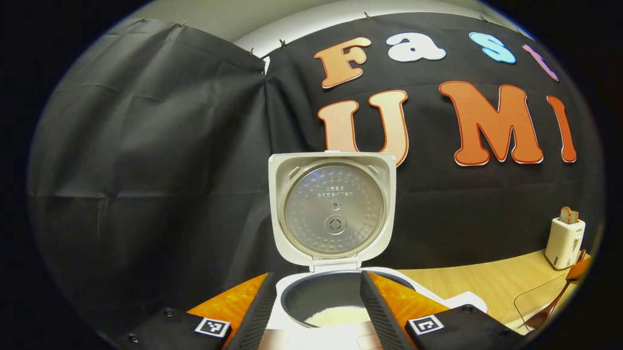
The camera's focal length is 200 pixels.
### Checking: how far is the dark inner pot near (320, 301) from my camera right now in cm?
31.5

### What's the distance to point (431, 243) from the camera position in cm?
51.7

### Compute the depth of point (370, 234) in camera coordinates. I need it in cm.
36.9

